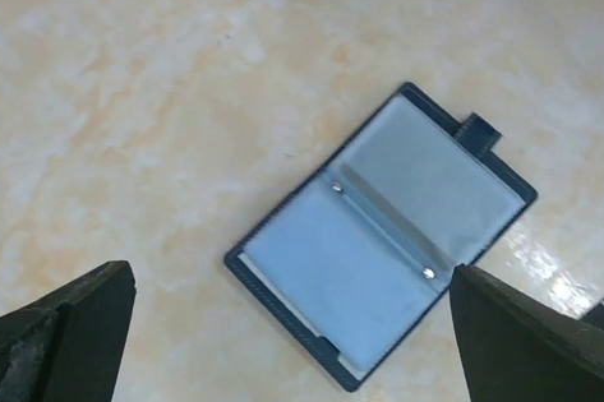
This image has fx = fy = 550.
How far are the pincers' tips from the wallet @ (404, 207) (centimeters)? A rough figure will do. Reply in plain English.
The separation between the fingertips and the wallet @ (404, 207) measures 18 centimeters.
